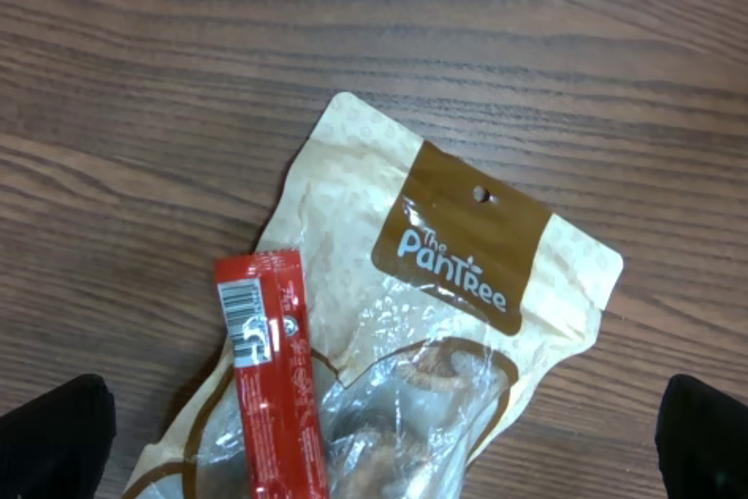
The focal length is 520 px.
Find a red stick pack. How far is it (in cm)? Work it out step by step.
Location: (260, 279)
Edges: (236, 387), (311, 377)
Apparent span = √((311 - 236)² + (387 - 377)²) = 76 px
True span ≈ 2.8 cm
Depth = focal length × true span / apparent span = 520 × 2.8 / 76 = 19.2 cm
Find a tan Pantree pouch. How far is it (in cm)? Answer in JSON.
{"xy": [461, 282], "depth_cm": 20.7}
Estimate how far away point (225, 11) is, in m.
0.216
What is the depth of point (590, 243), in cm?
23.8
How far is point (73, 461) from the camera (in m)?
0.083
